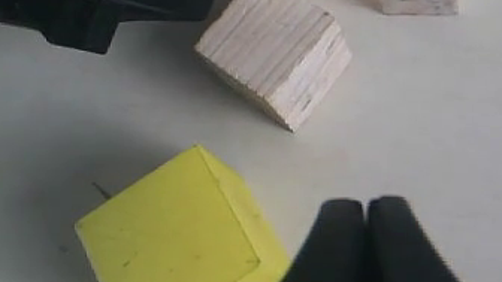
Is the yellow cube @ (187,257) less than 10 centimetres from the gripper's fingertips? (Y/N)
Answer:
N
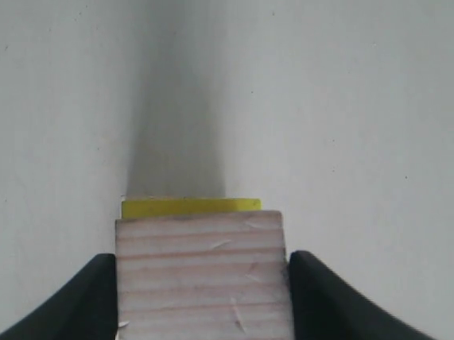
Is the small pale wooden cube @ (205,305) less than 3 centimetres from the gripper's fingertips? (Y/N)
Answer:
Y
